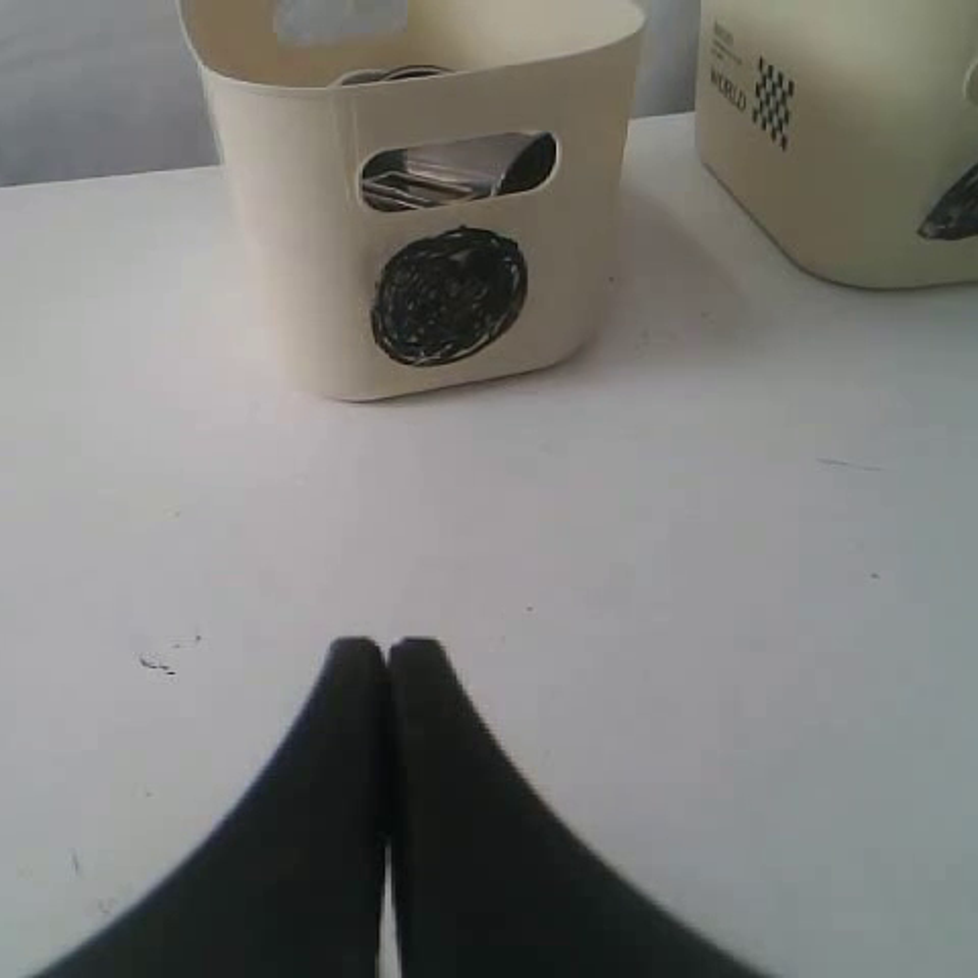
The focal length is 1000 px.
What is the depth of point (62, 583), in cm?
36.1
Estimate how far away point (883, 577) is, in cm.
33.8
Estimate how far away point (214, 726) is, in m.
0.31
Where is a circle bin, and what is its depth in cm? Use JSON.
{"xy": [386, 304], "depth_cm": 40.3}
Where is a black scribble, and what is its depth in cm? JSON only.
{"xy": [453, 290], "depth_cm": 40.5}
